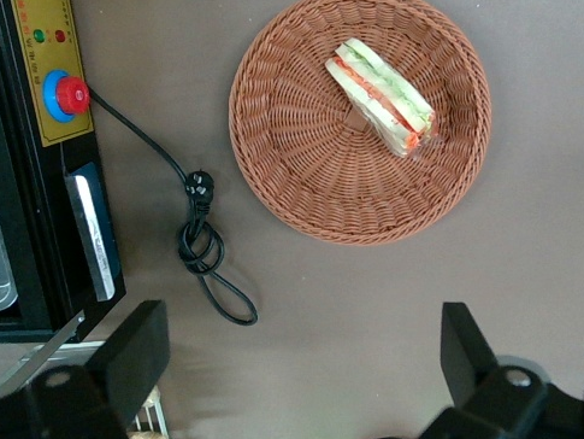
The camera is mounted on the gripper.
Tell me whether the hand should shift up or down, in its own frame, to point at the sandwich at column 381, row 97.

Up

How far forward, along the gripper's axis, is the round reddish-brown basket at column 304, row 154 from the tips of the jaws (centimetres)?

~41.6 cm

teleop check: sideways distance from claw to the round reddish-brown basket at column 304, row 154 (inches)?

1.3 in to the left

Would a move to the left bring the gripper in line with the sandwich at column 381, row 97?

No

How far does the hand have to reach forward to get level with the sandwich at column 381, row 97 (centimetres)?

~32.3 cm

